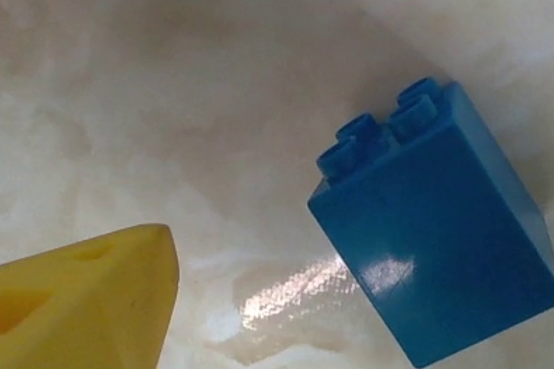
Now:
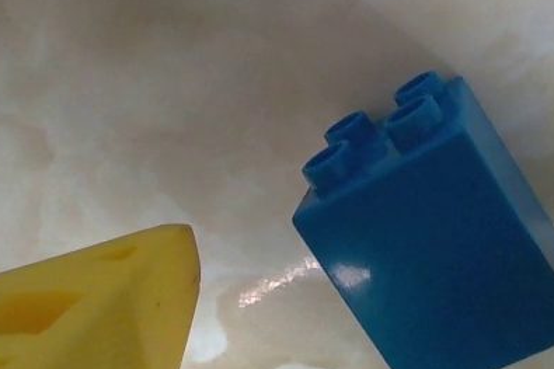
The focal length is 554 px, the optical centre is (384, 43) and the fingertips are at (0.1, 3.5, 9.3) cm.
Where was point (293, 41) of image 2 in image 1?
[308, 48]
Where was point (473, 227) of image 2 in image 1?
[465, 211]
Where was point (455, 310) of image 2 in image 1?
[452, 286]
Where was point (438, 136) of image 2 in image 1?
[432, 129]
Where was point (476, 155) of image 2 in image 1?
[467, 146]
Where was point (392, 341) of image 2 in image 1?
[398, 314]
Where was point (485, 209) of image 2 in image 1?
[476, 194]
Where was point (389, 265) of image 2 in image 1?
[394, 245]
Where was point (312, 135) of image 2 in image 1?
[325, 134]
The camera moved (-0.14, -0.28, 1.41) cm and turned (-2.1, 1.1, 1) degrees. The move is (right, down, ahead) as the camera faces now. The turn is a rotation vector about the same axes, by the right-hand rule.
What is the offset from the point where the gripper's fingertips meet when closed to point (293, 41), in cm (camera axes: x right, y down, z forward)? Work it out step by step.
Same point in image 1: (308, 48)
Lens distortion: small
Corrected for the turn = (308, 48) rotated by (2.1, -1.1, -1) degrees = (297, 29)
Disparity in y = 29 - 41 = -12 px
Pixels from centre = 29 - 43 = -14 px
Depth = (focal length * move down - pixels from centre * move ahead) / disparity = (554 * (-0.28) - (-14) * 1.41) / (-12) = (-155.12 - (-19.74)) / (-12) = -135.38 / (-12) = 11.3 cm
Right of the camera = (x - centre x) * depth / focal length = (293 - 384) * 11.3 / 554 = -1.9 cm
Down from the camera = (y - centre y) * depth / focal length = (41 - 43) * 11.3 / 554 = 0.0 cm
From the fingertips = (right, down, depth) - fingertips = (-1.9, 0.0, 11.3) - (0.1, 3.5, 9.3) = (-2.0, -3.5, 2.0) cm
Is that point where the fingertips would close? no
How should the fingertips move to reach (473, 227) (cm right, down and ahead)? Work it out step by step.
Same point in image 1: (465, 211)
Lens distortion: small
Corrected for the turn = (465, 211) rotated by (2.1, -1.1, -1) degrees = (456, 187)
Disparity in y = 187 - 227 = -40 px
Pixels from centre = 187 - 43 = 144 px
Depth = (focal length * move down - pixels from centre * move ahead) / disparity = (554 * (-0.28) - 144 * 1.41) / (-40) = (-155.12 - 203.04) / (-40) = -358.16 / (-40) = 9.0 cm
Right of the camera = (x - centre x) * depth / focal length = (473 - 384) * 9.0 / 554 = 1.4 cm
Down from the camera = (y - centre y) * depth / focal length = (227 - 43) * 9.0 / 554 = 3.0 cm
From the fingertips = (right, down, depth) - fingertips = (1.4, 3.0, 9.0) - (0.1, 3.5, 9.3) = (1.3, -0.5, -0.3) cm
Is that point where the fingertips would close? yes
